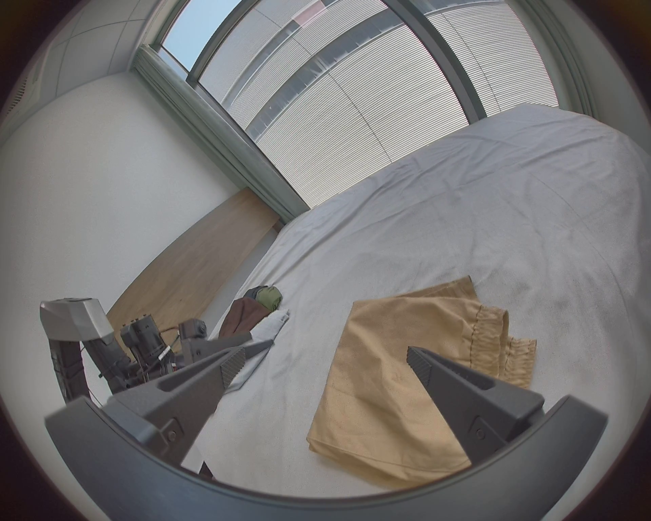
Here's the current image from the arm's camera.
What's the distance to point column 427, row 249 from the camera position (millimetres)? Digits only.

321

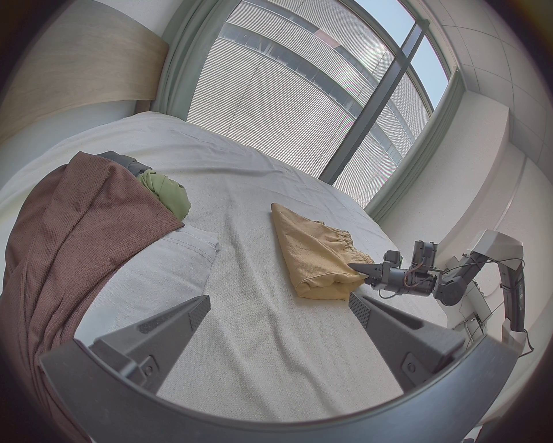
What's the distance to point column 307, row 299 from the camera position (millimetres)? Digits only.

256

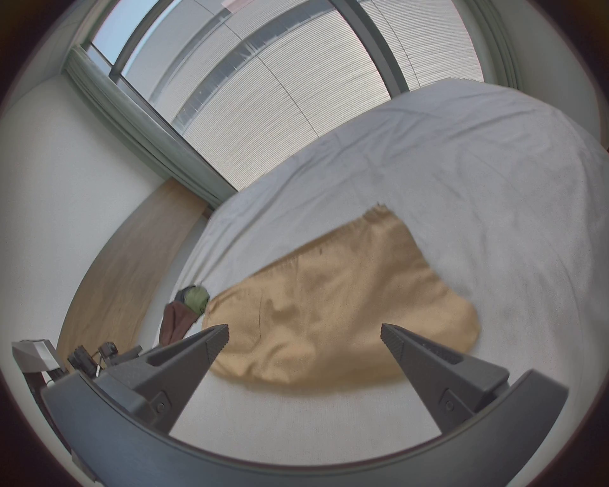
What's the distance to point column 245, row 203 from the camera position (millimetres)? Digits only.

815

